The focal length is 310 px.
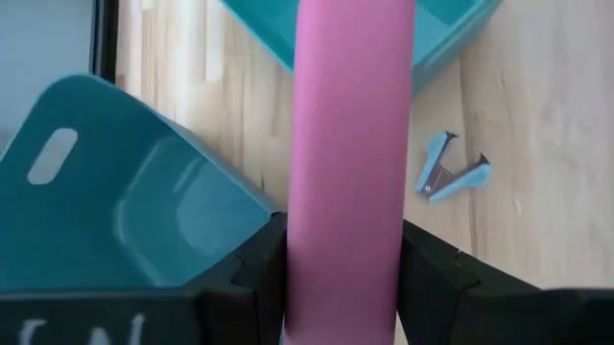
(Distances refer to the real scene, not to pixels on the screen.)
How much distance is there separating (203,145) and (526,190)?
27.6cm

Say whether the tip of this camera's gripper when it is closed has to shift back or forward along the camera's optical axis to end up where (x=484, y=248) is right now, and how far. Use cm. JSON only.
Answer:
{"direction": "forward", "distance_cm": 13.4}

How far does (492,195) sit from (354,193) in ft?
0.71

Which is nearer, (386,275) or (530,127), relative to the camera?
(386,275)

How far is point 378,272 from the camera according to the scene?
77mm

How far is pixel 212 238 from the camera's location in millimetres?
316

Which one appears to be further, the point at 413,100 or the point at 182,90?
the point at 182,90

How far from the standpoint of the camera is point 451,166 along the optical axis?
0.26 meters

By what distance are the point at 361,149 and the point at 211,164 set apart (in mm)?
275

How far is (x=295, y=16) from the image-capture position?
307 mm

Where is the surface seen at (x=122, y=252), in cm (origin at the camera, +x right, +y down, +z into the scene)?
(-20.4, 8.4, 33.5)

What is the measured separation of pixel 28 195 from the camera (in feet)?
0.89

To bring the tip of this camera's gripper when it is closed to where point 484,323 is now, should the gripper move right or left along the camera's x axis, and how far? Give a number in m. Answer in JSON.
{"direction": "right", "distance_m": 0.020}

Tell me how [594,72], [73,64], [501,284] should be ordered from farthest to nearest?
1. [73,64]
2. [594,72]
3. [501,284]

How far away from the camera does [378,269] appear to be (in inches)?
3.05

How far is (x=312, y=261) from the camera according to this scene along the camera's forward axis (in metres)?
0.08

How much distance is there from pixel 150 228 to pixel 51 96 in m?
0.16

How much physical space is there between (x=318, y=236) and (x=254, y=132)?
0.25 m

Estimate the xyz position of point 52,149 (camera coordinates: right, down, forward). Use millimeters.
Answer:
(-349, -36, 416)

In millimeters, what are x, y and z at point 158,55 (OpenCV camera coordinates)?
(-178, -142, 364)

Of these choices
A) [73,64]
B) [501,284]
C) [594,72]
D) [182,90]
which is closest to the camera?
[501,284]

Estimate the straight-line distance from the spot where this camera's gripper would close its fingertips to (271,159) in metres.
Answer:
0.21

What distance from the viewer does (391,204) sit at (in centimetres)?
7.7

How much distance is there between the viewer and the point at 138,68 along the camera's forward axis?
37.1 cm

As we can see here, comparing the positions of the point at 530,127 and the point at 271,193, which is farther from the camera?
the point at 271,193

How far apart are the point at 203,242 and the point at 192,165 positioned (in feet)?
0.27

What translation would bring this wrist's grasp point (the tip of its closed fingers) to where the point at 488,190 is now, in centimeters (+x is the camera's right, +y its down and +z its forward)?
(13.3, -0.7, 13.7)
